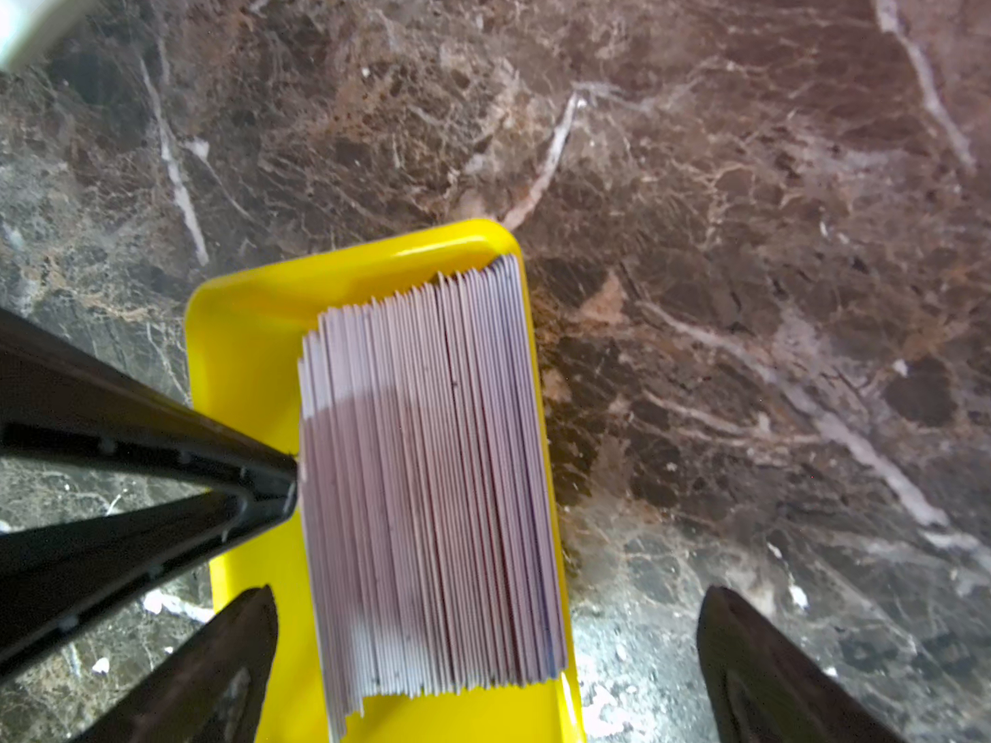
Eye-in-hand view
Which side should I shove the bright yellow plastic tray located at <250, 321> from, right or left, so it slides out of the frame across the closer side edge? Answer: right
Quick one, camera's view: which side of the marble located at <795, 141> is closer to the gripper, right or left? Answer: left
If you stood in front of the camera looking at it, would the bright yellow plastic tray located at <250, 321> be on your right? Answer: yes
